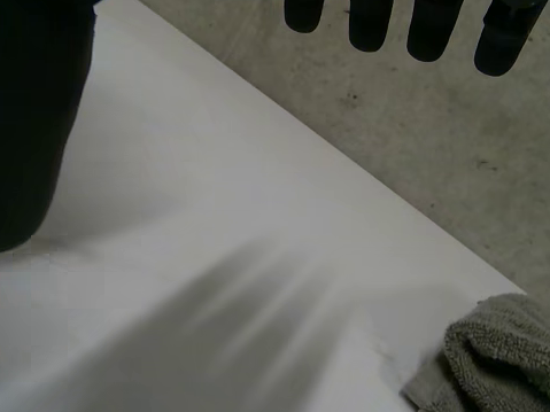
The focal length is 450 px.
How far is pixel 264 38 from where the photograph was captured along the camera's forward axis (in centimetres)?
70.1

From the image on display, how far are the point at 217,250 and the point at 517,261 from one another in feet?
1.645

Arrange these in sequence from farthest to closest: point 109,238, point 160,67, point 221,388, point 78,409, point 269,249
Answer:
point 160,67 → point 269,249 → point 109,238 → point 221,388 → point 78,409

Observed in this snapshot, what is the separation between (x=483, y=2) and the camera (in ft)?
1.874

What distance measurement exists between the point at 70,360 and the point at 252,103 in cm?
49.2

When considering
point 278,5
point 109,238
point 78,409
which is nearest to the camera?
point 78,409

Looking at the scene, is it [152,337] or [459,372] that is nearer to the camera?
[152,337]

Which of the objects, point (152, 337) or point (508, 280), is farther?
point (508, 280)

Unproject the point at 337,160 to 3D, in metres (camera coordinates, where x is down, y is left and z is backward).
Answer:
(-0.065, -0.088, -0.640)

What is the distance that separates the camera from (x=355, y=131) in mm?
677

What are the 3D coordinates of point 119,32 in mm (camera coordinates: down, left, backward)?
(-217, 194, -572)

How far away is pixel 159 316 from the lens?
23.3cm

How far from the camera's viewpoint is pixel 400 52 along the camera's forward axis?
627 millimetres

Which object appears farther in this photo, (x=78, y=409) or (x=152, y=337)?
(x=152, y=337)

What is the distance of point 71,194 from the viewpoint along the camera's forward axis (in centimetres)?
27.4

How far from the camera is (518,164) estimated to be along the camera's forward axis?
59.9 cm

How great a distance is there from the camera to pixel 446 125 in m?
0.624

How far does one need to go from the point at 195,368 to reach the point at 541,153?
55.4cm

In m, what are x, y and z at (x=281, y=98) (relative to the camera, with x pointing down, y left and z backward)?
(-0.169, -0.011, -0.712)

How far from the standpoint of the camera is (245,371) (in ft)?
0.767

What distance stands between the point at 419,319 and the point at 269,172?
0.657 feet

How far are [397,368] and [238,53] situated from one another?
0.567m

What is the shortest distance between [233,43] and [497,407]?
24.70 inches
